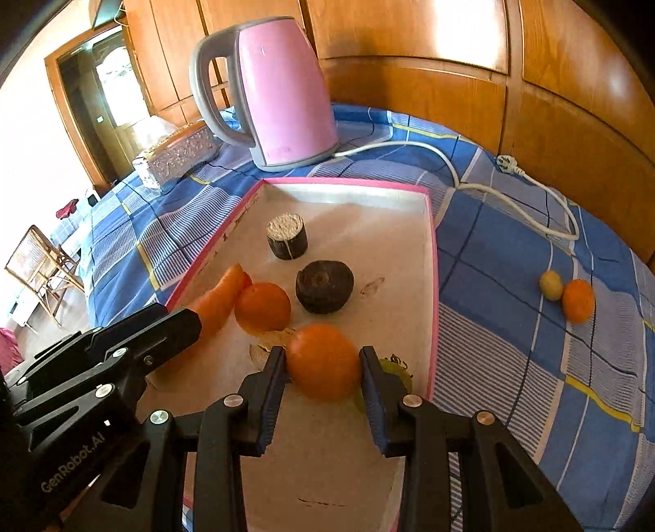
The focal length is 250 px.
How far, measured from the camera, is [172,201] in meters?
0.37

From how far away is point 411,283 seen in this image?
0.19m

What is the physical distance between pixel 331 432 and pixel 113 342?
13.6 centimetres

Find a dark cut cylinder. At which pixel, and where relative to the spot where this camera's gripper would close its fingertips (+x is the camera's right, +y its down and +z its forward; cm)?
(287, 237), offset (-2.9, -7.6, 7.4)

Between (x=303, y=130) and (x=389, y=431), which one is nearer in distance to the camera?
(x=389, y=431)

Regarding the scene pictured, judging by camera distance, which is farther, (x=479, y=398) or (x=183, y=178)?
(x=183, y=178)

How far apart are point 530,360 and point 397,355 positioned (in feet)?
0.37

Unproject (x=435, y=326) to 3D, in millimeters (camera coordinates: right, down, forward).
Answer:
(67, 24, 136)

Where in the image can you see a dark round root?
(324, 292)

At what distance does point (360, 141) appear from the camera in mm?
372

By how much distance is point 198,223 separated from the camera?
289 mm

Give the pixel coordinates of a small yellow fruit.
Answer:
(551, 285)

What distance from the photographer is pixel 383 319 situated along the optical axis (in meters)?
0.17

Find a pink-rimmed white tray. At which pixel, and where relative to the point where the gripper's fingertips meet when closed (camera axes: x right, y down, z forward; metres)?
[432,266], offset (0.077, -0.050, 0.036)

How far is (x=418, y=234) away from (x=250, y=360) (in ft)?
0.59

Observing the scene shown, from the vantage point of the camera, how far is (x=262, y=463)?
0.12 meters

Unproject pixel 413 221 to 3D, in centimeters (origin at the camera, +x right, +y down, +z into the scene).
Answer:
(9.0, -6.3, 22.9)

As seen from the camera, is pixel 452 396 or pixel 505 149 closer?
pixel 452 396

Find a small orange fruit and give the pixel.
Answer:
(578,300)

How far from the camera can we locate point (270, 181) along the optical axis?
268mm

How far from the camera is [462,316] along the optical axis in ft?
0.56

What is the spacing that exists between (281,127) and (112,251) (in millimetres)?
341
